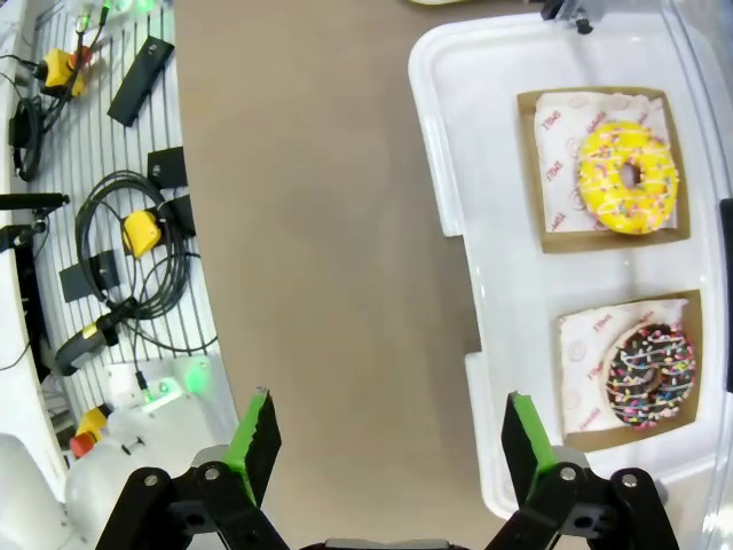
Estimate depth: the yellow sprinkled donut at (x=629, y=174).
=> about 27.9cm
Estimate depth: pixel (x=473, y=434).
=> about 36.4cm
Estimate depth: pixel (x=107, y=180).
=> about 54.3cm
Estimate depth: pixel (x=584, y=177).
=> about 29.3cm
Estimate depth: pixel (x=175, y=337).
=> about 58.3cm
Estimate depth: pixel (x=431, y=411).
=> about 37.0cm
